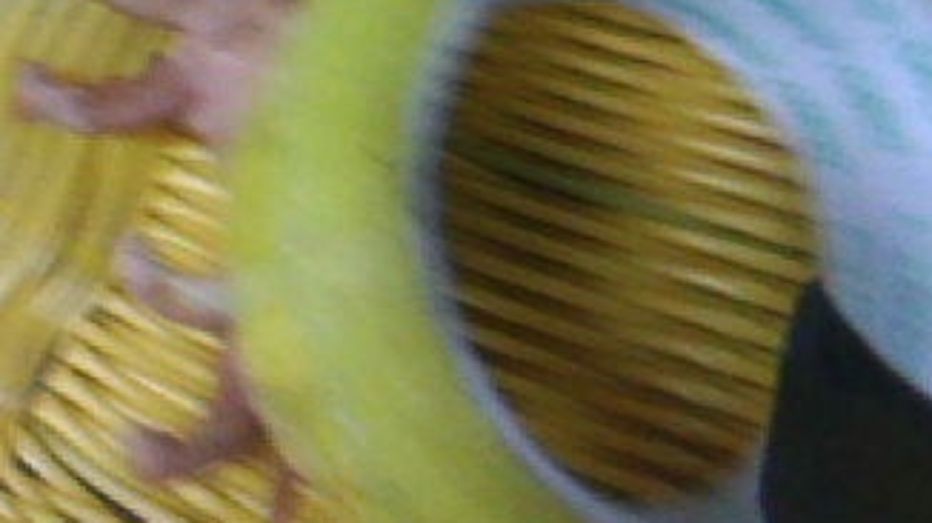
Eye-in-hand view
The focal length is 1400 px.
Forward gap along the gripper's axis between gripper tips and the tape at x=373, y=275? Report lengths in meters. 0.043 meters.
